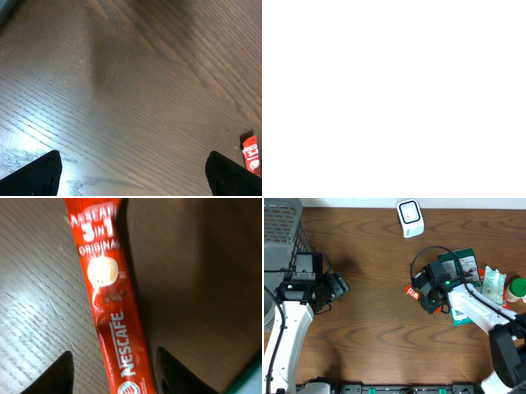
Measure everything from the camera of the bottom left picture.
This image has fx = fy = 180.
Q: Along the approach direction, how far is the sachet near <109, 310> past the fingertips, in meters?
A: 0.020 meters.
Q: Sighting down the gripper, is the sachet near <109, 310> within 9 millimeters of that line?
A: no
